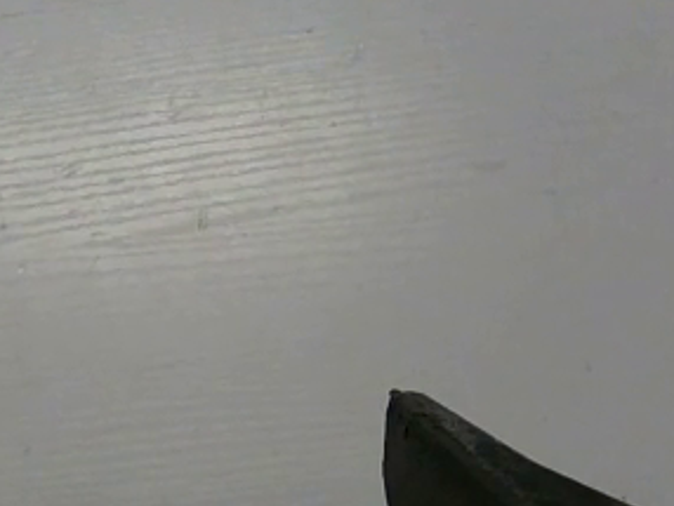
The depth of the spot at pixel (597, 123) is 35.6cm.
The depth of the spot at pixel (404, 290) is 33.3cm.
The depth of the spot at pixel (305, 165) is 33.1cm.
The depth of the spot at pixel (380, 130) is 33.8cm.
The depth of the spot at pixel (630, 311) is 35.0cm.
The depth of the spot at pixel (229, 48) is 33.0cm.
